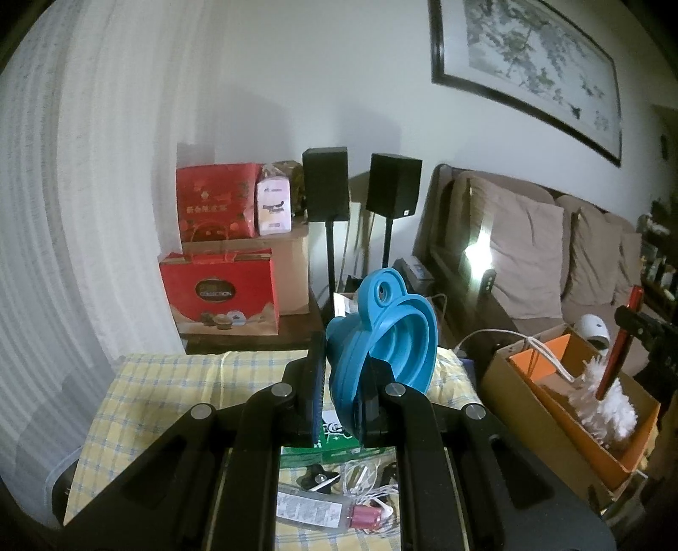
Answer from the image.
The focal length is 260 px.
[request] Is the distance from the camera to the spot at (267, 412) greater than the distance to the spot at (350, 162)? Write 1 for yes and 0 for no.
[reply] 0
[request] which is deeper the blue collapsible funnel seen at (394, 339) or the yellow checked table seen at (170, 382)
[reply] The yellow checked table
[request] From where this photo was taken, how far away is the spot at (486, 77)?
[reply] 79.9 cm
